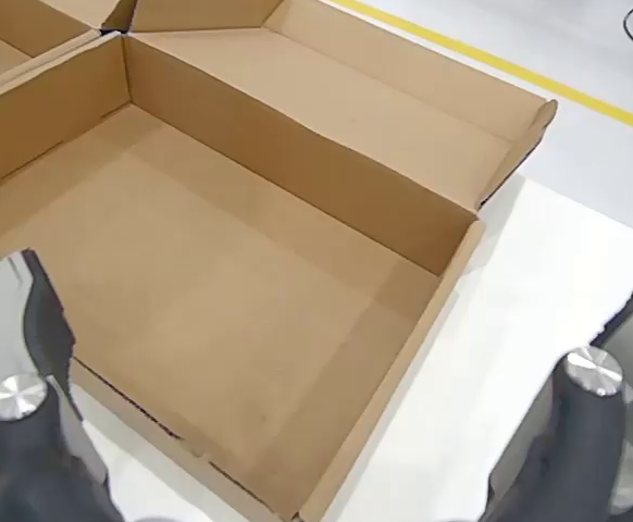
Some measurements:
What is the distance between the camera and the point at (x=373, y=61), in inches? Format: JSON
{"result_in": 21.9}
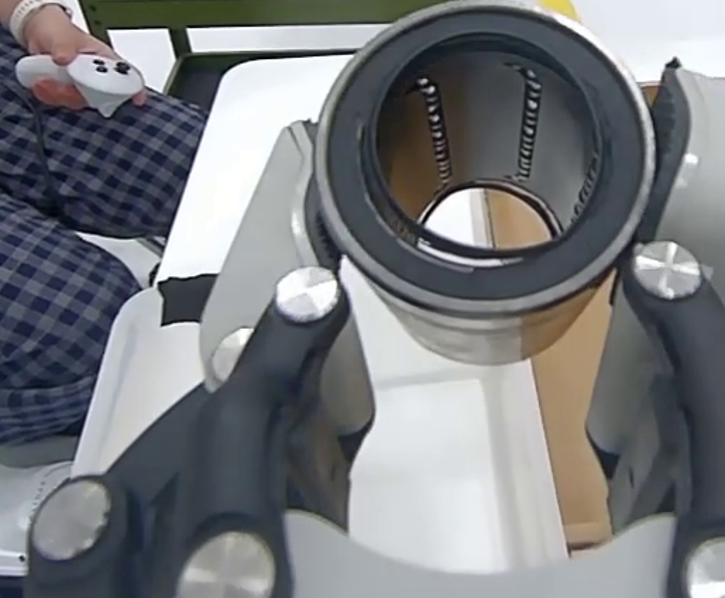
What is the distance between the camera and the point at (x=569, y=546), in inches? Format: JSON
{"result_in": 11.9}
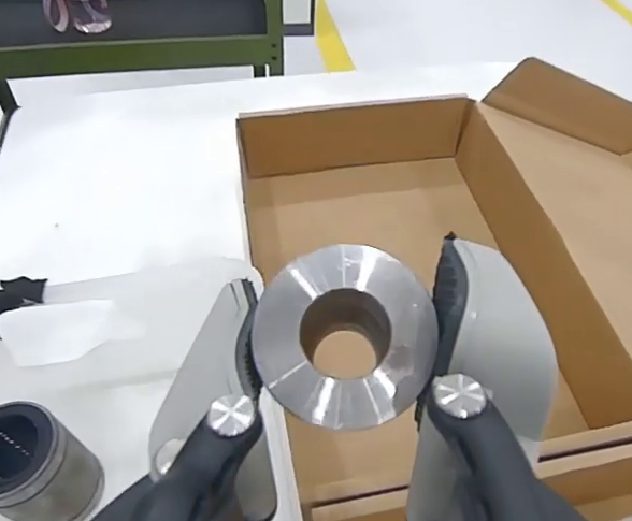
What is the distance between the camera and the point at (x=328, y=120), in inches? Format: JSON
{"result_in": 18.1}
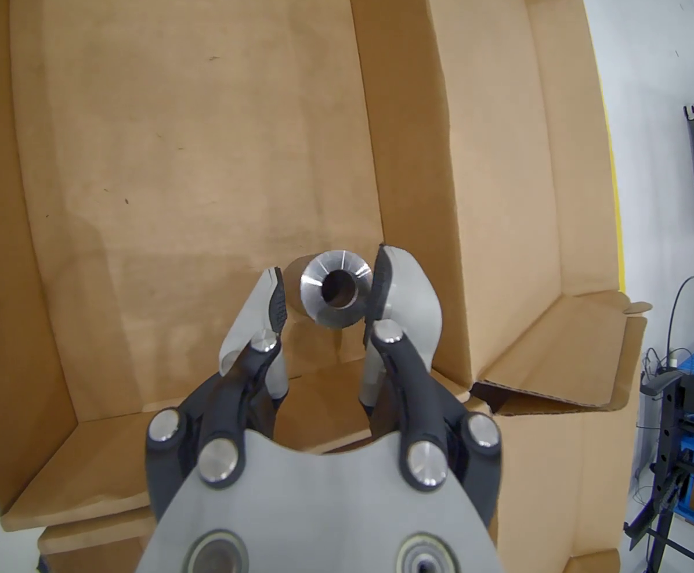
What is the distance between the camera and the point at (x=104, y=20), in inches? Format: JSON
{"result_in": 4.9}
